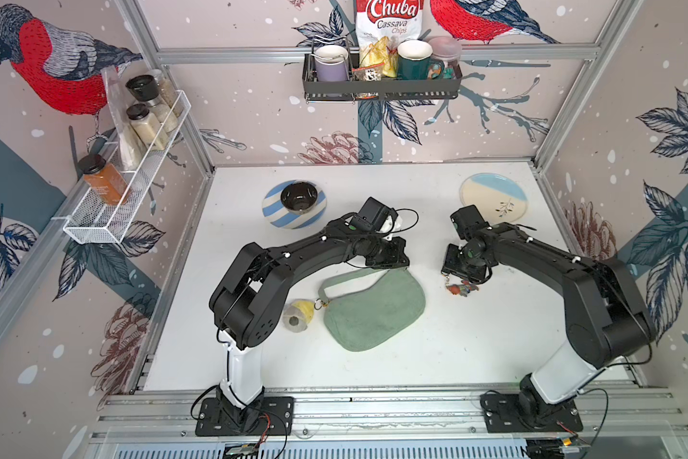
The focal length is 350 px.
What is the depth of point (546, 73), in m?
1.041
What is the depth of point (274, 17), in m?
0.918
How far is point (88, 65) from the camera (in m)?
0.744
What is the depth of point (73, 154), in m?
0.702
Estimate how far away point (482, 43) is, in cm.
96.9
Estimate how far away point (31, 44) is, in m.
0.613
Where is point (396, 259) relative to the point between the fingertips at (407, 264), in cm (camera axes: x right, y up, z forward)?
-4.1, 3.2, -10.0
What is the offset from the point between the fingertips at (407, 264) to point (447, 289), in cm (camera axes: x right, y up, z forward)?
11.1, -7.2, 3.6
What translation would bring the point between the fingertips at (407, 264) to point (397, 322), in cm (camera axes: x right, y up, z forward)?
-2.8, -14.1, -1.9
